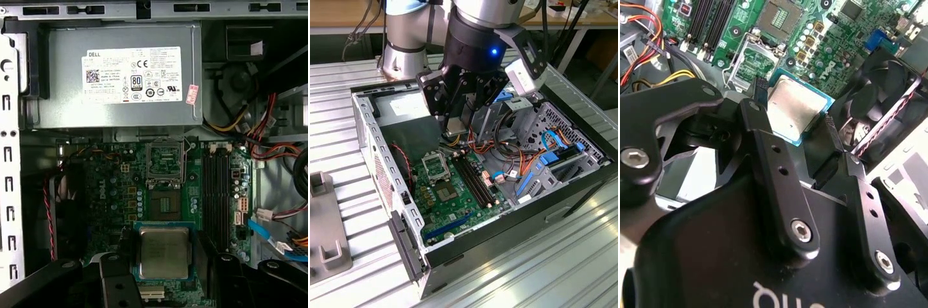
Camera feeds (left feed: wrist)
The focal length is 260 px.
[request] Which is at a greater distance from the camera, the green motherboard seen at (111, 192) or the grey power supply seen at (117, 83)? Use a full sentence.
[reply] Looking at the green motherboard seen at (111, 192) and the grey power supply seen at (117, 83), the one further back is the green motherboard.
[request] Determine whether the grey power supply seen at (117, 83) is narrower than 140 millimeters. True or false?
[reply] true
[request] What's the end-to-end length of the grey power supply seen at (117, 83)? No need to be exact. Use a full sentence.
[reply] Taking its longest dimension, the grey power supply seen at (117, 83) measures about 119 millimeters.
